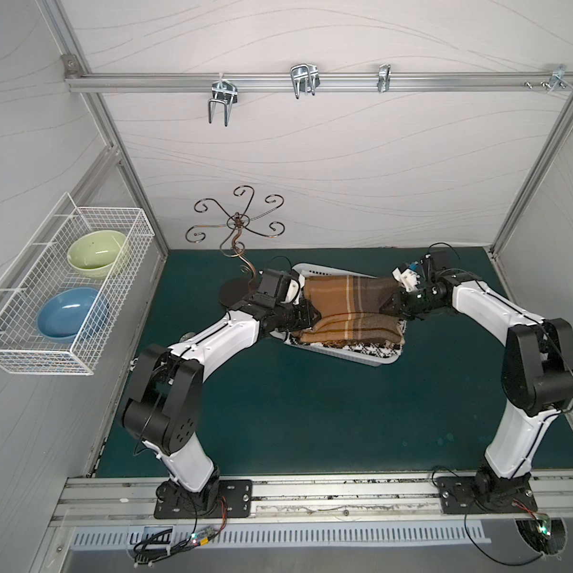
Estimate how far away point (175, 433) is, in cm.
45.8
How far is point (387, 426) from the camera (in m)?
0.86
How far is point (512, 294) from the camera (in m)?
1.17
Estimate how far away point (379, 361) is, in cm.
85.1
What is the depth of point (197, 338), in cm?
54.5
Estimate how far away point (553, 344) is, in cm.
54.8
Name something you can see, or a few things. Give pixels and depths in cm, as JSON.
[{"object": "double metal hook", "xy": [224, 91], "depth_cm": 79.2}, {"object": "right metal hook", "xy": [560, 79], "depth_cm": 77.4}, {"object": "green ceramic bowl", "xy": [91, 254], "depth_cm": 74.9}, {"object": "white vent strip", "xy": [229, 535], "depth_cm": 71.3}, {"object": "aluminium base rail", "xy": [415, 500], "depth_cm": 76.4}, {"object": "small metal hook", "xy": [383, 84], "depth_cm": 78.9}]
